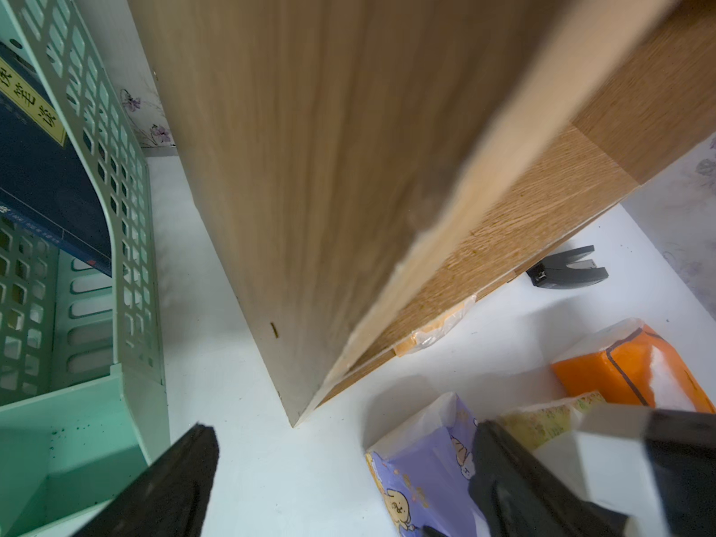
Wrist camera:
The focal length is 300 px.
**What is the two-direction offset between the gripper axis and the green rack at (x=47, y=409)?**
Left: 19.5 cm; down: 7.7 cm

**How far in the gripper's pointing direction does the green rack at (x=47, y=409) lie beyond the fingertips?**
7.1 cm

